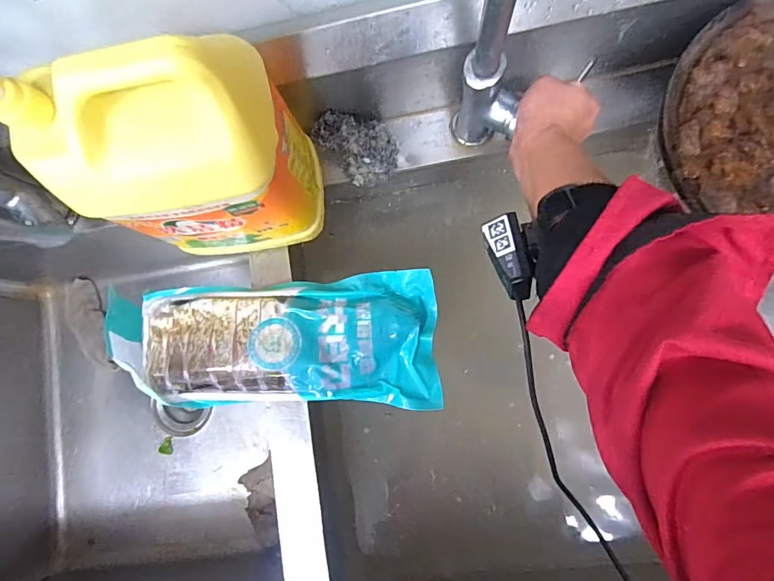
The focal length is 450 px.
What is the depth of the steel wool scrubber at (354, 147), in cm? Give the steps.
Endpoints: (323, 110), (389, 176)
Physical size: about 11.3 cm
Size in pixels = sqrt((389 - 323)^2 + (176 - 110)^2) = 93 px
Depth = focal length * physical size / size in pixels = 450 * 11.3 / 93 = 54.7 cm
